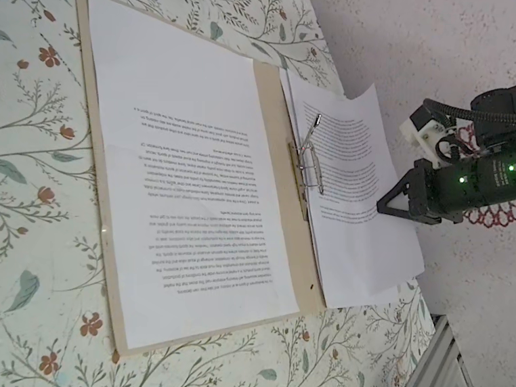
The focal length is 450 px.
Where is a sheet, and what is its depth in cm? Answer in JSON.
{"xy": [364, 244], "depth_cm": 67.2}
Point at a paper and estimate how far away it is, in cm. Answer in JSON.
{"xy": [202, 266], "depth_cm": 42.3}
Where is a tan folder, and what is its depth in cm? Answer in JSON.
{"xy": [292, 196], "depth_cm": 56.5}
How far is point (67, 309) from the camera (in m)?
0.319
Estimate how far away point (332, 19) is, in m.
0.826
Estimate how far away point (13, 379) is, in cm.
28.3
